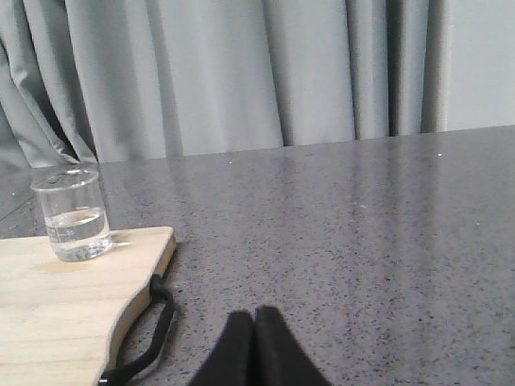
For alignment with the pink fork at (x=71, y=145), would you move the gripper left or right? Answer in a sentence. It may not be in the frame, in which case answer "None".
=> None
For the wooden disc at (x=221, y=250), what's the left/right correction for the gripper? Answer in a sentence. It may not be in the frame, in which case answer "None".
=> None
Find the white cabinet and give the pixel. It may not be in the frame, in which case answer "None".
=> None
